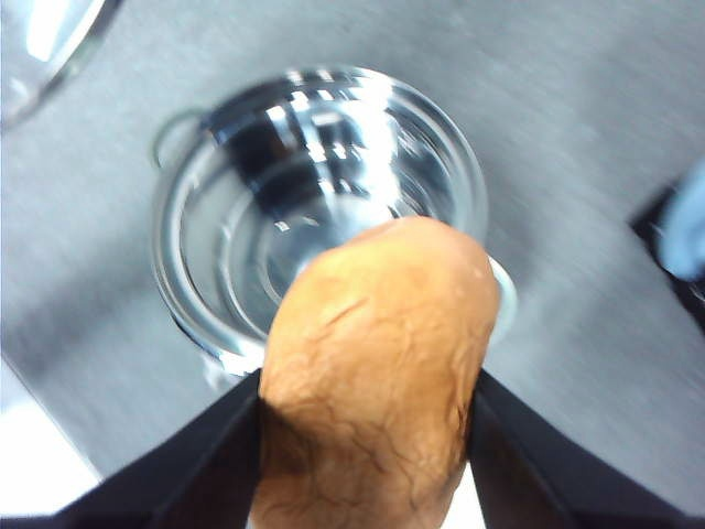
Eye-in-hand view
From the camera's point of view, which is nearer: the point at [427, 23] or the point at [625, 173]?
The point at [625, 173]

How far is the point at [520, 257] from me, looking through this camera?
18.4 inches

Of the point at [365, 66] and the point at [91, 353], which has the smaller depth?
The point at [91, 353]

